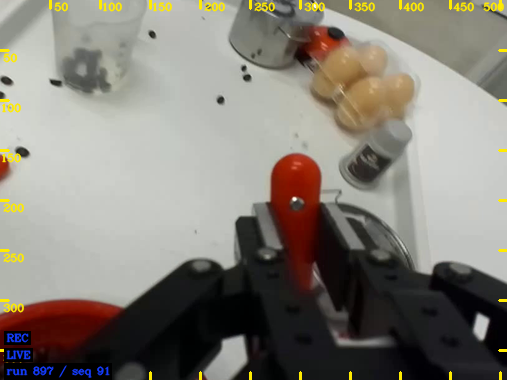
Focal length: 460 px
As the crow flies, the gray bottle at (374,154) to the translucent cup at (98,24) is 27.3 centimetres.
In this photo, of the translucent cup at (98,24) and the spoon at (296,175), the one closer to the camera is the spoon.
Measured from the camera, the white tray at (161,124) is 42.0 centimetres away.
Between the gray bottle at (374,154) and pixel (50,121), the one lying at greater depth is the gray bottle at (374,154).
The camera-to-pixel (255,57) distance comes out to 53.1 centimetres.
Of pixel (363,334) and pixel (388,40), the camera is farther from pixel (388,40).
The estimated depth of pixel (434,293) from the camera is 11.0 centimetres.
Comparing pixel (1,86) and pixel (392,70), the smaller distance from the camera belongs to pixel (1,86).
